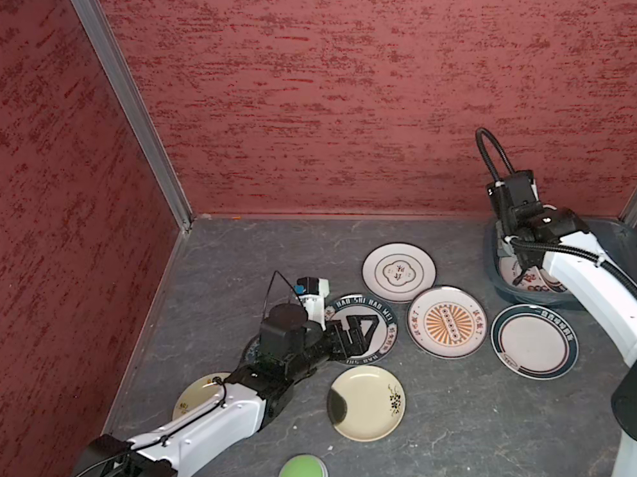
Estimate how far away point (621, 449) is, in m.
0.60
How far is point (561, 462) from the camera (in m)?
0.85
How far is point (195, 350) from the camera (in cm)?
98.9
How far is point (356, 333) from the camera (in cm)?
75.9
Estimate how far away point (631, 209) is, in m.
1.24
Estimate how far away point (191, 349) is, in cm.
99.1
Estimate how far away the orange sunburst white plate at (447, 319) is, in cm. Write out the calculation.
Edge pixels: (407, 319), (487, 319)
True size ~ 17.8 cm
Size in the image = 487 - 407 = 80 px
Focal length ~ 460 px
Depth = focal length * true size / size in the image = 460 * 17.8 / 80 = 102.3 cm
